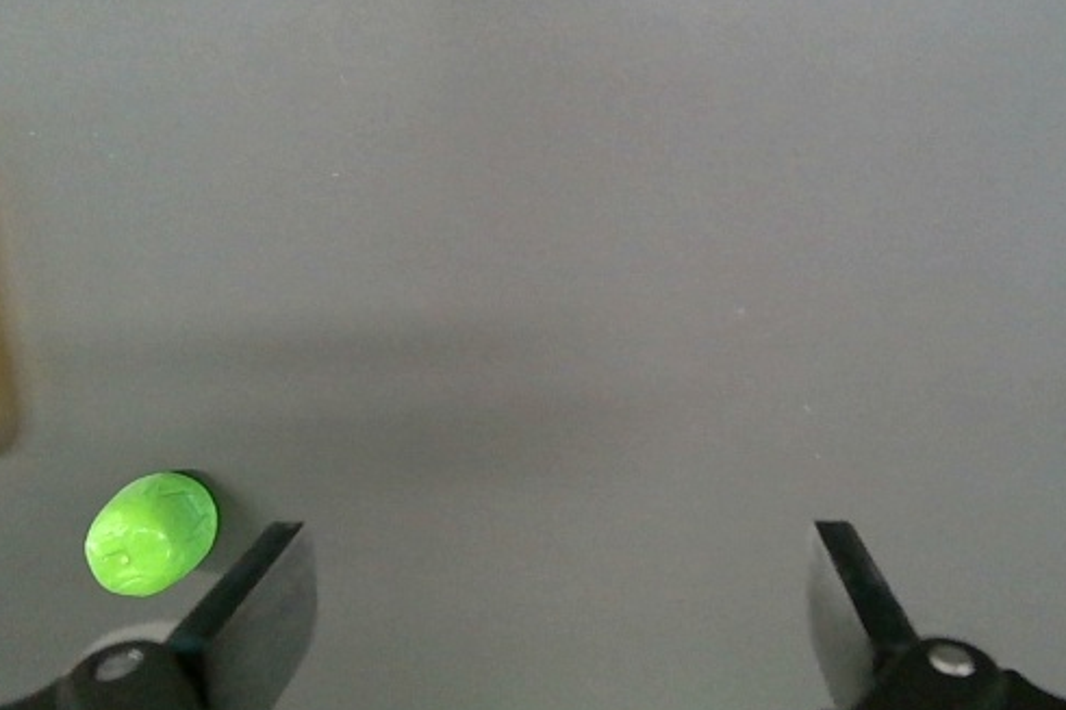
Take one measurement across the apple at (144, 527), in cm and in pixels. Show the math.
Physical span: about 7.5 cm
Edge pixels: (113, 496), (190, 572)
Apparent span = sqrt((190 - 113)^2 + (572 - 496)^2) = 108 px
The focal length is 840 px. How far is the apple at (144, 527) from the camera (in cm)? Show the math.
Depth = focal length * physical span / apparent span = 840 * 7.5 / 108 = 58.3 cm
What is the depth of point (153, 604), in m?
0.634
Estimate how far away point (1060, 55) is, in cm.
54.8
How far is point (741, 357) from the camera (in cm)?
59.0
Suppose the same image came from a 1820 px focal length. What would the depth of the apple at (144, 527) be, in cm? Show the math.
Depth = focal length * physical span / apparent span = 1820 * 7.5 / 108 = 126.4 cm
